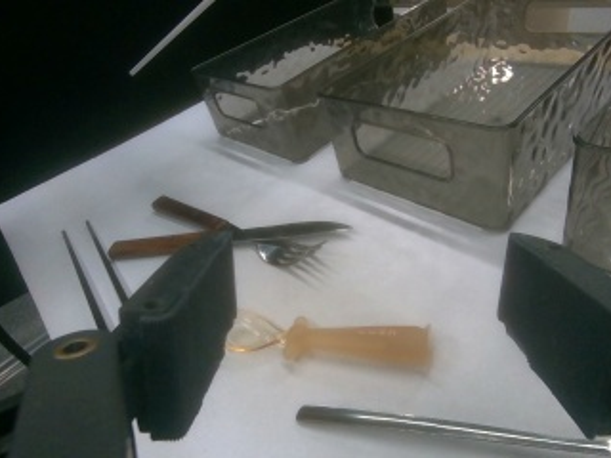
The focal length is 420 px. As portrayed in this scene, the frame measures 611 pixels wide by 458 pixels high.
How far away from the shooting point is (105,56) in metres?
1.095

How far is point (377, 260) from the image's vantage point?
271 mm

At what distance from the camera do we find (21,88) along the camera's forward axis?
1056mm

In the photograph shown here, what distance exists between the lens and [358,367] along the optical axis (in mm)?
216

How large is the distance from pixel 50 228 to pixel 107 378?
0.432m

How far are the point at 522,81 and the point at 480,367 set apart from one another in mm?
324

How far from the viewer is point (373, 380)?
0.208 metres

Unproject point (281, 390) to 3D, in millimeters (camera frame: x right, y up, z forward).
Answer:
(-12, -85, 218)

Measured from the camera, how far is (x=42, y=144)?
113.2 centimetres

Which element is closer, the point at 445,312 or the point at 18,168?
the point at 445,312

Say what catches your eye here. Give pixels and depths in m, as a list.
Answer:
- amber plastic spoon [356, 342]: 0.217 m

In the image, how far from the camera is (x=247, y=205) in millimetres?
363

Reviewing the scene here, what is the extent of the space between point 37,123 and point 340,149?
3.525ft

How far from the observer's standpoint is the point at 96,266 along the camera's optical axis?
1.158 feet

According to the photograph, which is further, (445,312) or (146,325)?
(445,312)

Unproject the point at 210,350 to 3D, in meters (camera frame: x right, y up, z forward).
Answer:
(-0.019, -0.024, 0.083)

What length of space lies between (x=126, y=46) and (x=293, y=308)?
1.096 meters

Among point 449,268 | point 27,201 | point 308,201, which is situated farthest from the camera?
point 27,201
